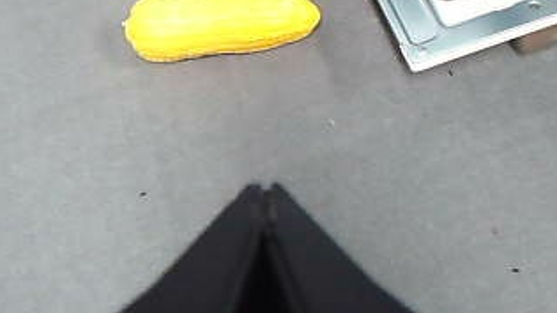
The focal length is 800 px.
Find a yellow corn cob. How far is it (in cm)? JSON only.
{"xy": [172, 25], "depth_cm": 55.0}
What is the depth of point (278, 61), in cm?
56.5
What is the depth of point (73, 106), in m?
0.574
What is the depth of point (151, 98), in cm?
56.7
